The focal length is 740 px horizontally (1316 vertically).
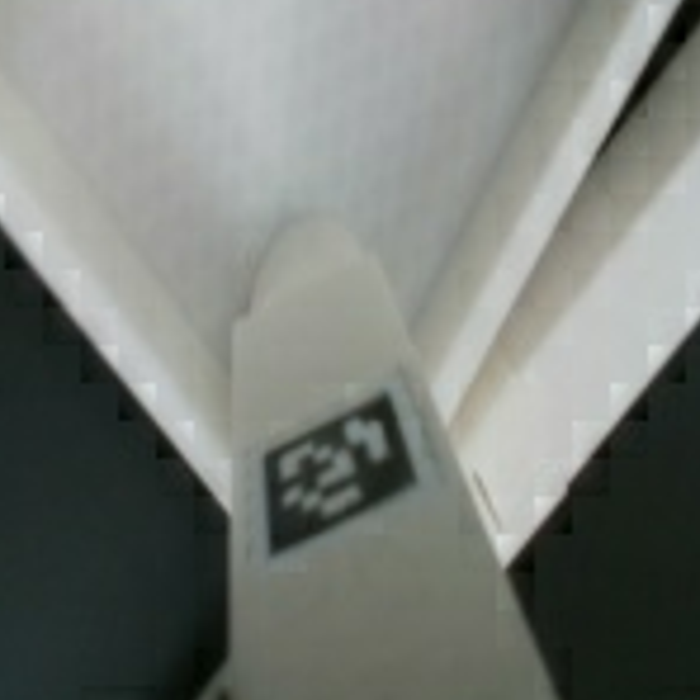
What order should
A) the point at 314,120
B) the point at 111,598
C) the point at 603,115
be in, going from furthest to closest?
the point at 111,598 > the point at 314,120 > the point at 603,115

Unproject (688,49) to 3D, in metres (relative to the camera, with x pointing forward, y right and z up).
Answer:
(0.181, 0.082, 0.041)

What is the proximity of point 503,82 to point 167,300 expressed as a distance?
3.38 inches

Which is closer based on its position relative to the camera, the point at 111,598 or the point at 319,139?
the point at 319,139

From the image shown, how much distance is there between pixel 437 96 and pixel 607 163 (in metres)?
0.043

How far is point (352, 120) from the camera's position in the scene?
179mm

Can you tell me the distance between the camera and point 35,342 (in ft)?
0.606

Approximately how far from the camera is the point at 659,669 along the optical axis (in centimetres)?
21.7

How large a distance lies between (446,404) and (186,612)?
0.267 ft

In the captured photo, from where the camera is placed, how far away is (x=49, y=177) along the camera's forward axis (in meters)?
0.165

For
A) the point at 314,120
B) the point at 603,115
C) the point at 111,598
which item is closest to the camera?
the point at 603,115

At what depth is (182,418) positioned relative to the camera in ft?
0.521

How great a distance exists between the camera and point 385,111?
0.179 m

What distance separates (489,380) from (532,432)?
0.012 metres

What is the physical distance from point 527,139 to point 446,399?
4.0 cm

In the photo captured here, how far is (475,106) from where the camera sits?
7.10 inches

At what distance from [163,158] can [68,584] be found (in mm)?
70

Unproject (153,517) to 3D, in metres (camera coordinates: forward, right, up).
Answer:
(0.196, -0.052, -0.025)

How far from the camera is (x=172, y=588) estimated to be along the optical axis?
20.0 cm

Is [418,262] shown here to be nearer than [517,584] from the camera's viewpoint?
Yes

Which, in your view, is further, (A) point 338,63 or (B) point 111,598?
(B) point 111,598

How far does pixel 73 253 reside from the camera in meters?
0.156

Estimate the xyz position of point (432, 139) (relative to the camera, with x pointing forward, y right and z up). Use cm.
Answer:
(18.1, 2.0, 2.9)
